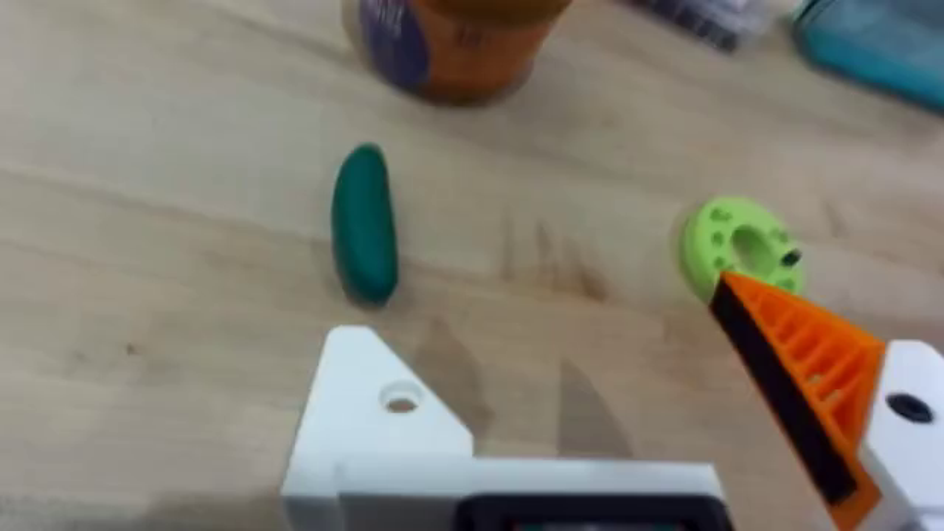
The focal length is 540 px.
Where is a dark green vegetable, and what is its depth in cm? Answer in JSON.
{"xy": [362, 205], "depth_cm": 27.9}
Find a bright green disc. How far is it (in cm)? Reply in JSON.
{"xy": [735, 238], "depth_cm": 39.1}
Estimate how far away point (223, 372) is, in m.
0.257
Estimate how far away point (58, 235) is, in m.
0.257
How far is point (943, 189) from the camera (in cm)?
51.4
